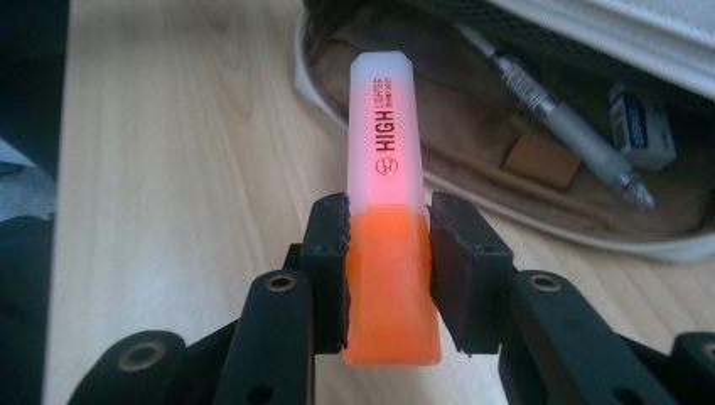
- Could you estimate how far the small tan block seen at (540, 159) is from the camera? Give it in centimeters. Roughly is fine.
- 15 centimeters
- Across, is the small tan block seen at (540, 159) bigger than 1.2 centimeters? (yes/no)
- yes
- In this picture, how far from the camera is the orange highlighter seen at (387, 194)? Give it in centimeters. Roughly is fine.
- 9 centimeters
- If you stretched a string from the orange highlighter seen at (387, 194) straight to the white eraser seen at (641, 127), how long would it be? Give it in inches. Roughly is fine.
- 5 inches
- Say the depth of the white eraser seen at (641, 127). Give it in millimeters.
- 154 millimeters
